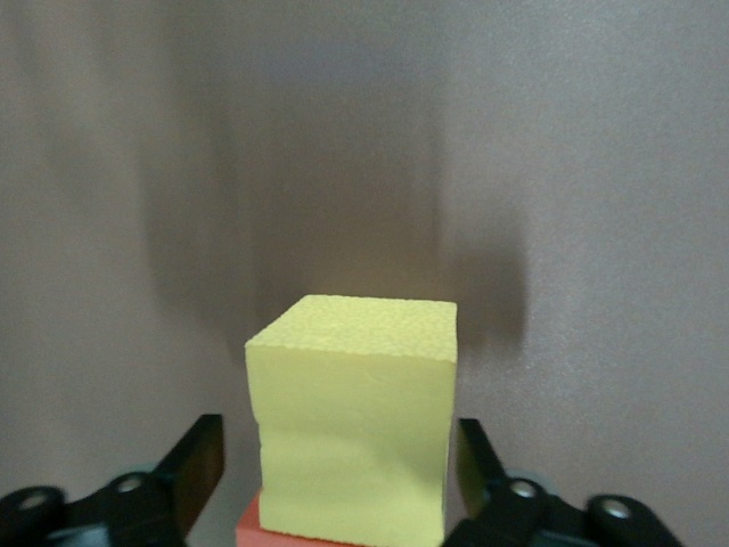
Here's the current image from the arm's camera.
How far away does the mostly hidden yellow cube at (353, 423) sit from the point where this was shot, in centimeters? 12.1 cm
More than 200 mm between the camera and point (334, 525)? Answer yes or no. No
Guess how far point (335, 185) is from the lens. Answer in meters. 0.167 m
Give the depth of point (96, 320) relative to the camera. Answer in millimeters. 202 mm
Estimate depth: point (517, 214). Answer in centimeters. 15.7 cm
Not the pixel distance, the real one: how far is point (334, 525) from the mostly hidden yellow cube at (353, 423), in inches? 1.4 in
